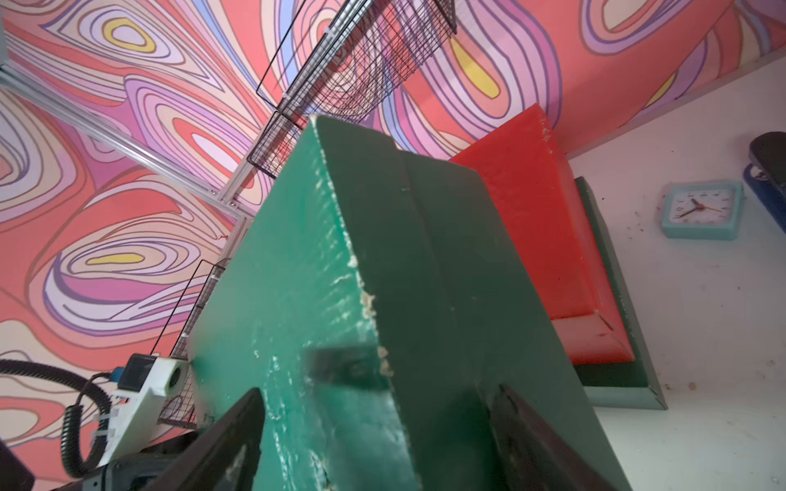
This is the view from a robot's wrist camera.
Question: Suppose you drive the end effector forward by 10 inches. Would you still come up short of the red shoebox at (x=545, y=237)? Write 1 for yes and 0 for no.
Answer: 0

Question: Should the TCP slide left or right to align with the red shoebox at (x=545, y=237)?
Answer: Right.

